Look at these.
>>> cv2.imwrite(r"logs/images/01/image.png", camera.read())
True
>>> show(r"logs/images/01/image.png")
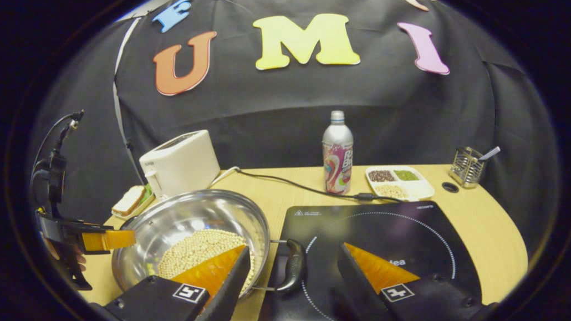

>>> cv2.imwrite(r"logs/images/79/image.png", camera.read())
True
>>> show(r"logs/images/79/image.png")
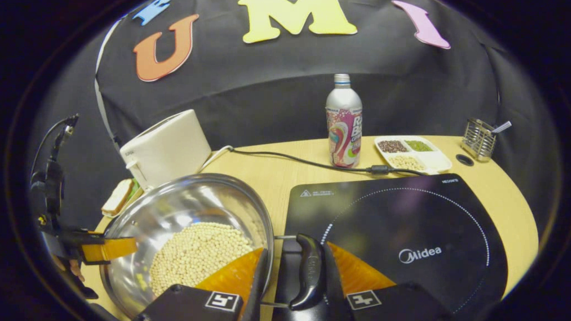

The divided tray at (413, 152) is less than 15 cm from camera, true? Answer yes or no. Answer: No
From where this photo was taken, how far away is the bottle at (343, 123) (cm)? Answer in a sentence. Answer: Measured from the camera, the bottle at (343, 123) is 28.2 cm away.
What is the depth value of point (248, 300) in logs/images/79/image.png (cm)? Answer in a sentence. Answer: Point (248, 300) in logs/images/79/image.png lies at roughly 6.0 cm from the camera.
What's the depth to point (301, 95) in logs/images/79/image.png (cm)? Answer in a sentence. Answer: Point (301, 95) in logs/images/79/image.png has a depth from the camera of 51.9 cm.
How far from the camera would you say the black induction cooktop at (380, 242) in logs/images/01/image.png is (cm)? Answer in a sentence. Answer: The black induction cooktop at (380, 242) in logs/images/01/image.png has a depth from the camera of 18.2 cm.
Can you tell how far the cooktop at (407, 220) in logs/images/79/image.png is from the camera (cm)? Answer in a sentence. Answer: The cooktop at (407, 220) in logs/images/79/image.png sits 14.7 cm from the camera.
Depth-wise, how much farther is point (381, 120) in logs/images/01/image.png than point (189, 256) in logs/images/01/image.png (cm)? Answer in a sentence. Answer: Seen from the camera, point (381, 120) in logs/images/01/image.png lies further off than point (189, 256) in logs/images/01/image.png by about 32.9 cm.
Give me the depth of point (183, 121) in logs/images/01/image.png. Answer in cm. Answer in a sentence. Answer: The photo places point (183, 121) in logs/images/01/image.png at a depth of 60.8 cm.
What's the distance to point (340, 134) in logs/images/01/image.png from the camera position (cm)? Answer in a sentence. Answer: In camera coordinates, point (340, 134) in logs/images/01/image.png has a depth of 33.4 cm.
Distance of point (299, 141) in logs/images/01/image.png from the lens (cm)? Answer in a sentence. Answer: The camera is separated from point (299, 141) in logs/images/01/image.png by 62.5 cm.
